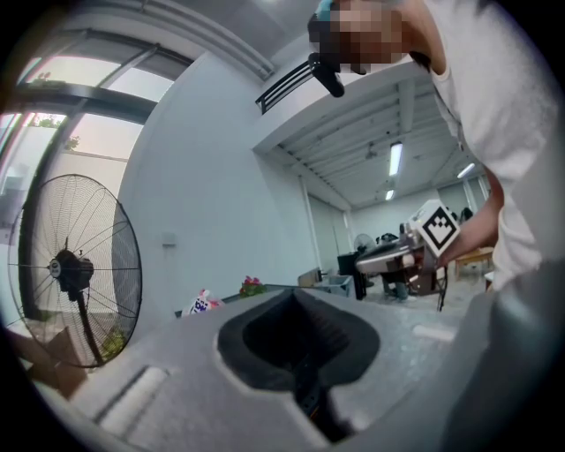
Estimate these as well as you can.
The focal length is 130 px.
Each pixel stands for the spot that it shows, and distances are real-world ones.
dist pixel column 302, row 126 to pixel column 183, row 276 = 1.8 m.
true distance pixel column 297, row 275 to pixel column 302, row 169 = 1.7 m.
depth margin pixel column 302, row 169 over pixel column 297, row 275 = 0.5 m.
farthest of pixel column 267, row 225 and pixel column 191, row 175 = Pixel column 267, row 225.
depth of pixel column 302, row 126 = 1.3 m.
